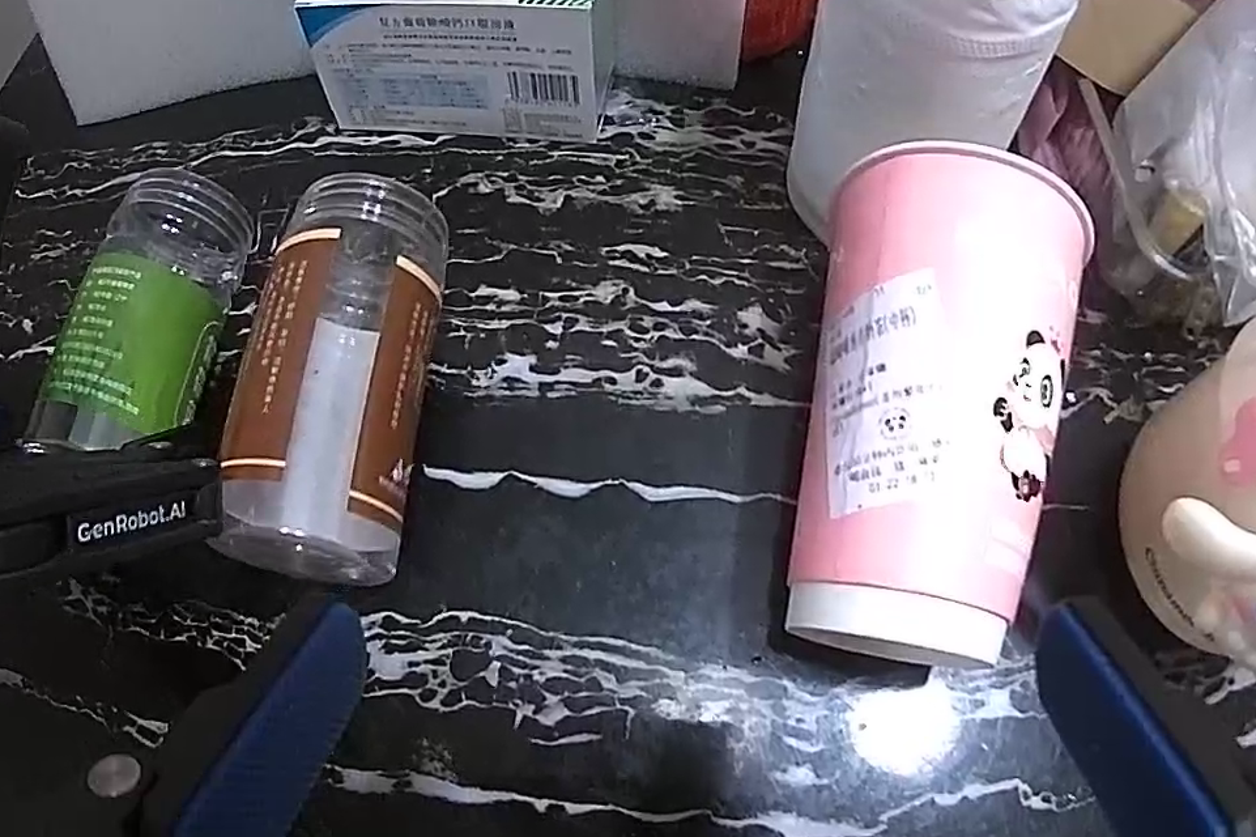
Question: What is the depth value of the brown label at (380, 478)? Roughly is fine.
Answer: It's roughly 21 cm from the lens.

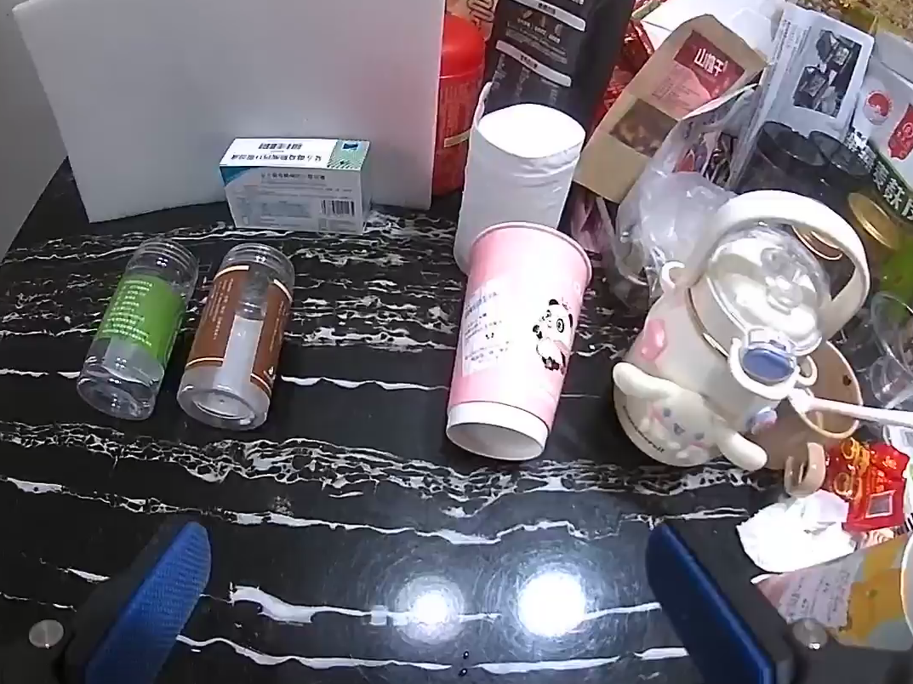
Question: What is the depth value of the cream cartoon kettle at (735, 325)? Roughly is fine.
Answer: It's roughly 23 cm from the lens.

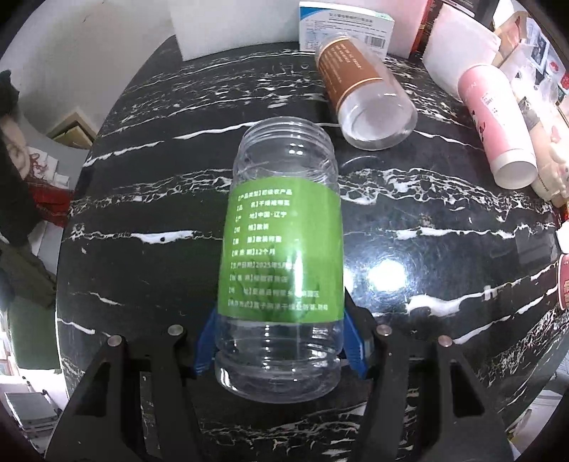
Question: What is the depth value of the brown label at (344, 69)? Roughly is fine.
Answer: It's roughly 13 cm from the lens.

